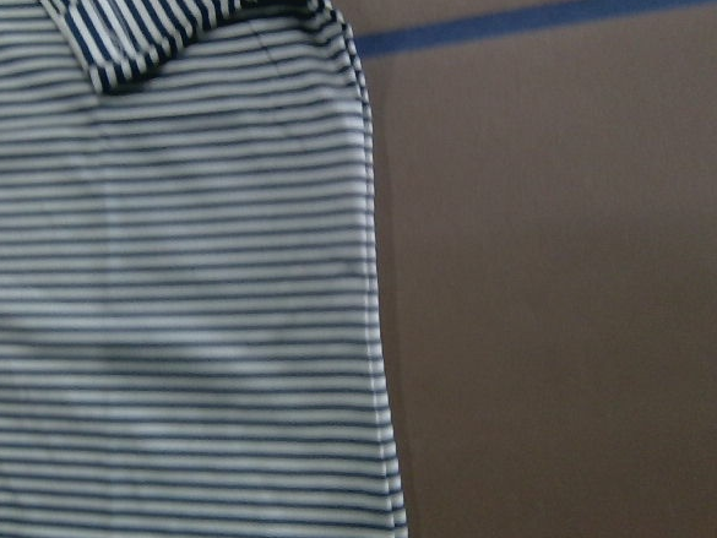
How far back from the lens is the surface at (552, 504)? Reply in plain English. The camera is separated from the surface at (552, 504) by 8.3 inches.
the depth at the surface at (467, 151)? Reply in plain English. From where the picture was taken, the surface at (467, 151) is about 8.7 inches away.
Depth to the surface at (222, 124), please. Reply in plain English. The scene depth at the surface at (222, 124) is 9.4 inches.
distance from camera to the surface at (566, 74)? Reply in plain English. The camera sees the surface at (566, 74) at a depth of 8.6 inches.
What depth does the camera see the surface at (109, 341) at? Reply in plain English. The z-distance from the camera to the surface at (109, 341) is 9.4 inches.
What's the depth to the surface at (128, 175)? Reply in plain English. The camera sees the surface at (128, 175) at a depth of 9.5 inches.
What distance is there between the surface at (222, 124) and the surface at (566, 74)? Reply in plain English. Measured point to point, the surface at (222, 124) and the surface at (566, 74) are 5.5 inches apart.
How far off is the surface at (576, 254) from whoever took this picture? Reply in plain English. The camera's distance to the surface at (576, 254) comes out to 8.4 inches.
